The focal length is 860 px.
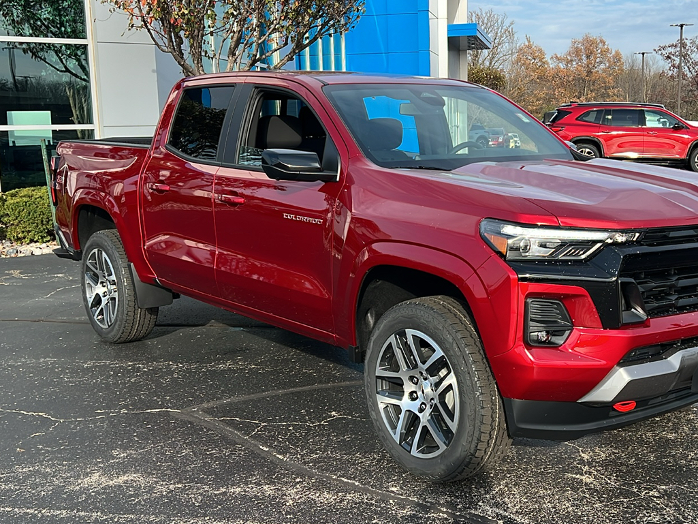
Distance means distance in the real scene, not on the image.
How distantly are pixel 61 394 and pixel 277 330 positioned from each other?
191cm

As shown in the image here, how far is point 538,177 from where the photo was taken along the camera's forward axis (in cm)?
406

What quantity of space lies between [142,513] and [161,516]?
0.09 metres

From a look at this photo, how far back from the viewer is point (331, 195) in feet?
14.2

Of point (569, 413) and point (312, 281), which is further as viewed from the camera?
point (312, 281)

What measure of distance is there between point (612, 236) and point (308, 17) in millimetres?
9913

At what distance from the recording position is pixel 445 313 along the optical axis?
366 centimetres

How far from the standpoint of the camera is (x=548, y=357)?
3315 millimetres

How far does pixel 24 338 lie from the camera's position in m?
6.90

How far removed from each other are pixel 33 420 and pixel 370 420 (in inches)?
74.5

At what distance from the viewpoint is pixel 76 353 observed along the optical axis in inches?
252

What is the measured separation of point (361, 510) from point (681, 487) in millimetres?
1466

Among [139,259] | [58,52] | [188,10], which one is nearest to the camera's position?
[139,259]

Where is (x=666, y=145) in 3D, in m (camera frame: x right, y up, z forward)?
(8.60, 3.17, 22.67)

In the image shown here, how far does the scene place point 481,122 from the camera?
5061 millimetres

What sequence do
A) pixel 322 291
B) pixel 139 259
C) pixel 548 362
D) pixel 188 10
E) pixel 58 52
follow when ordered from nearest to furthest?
1. pixel 548 362
2. pixel 322 291
3. pixel 139 259
4. pixel 188 10
5. pixel 58 52

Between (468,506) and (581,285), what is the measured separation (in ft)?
3.63

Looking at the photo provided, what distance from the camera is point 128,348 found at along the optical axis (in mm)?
6504

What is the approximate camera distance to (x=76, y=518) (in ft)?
12.1

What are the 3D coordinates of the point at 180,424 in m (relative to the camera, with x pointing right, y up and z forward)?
(-0.92, -0.90, 4.81)

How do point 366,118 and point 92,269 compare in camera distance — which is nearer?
point 366,118

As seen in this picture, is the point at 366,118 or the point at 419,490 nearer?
the point at 419,490

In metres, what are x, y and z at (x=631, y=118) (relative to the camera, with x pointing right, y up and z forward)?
(7.77, 3.94, 23.08)
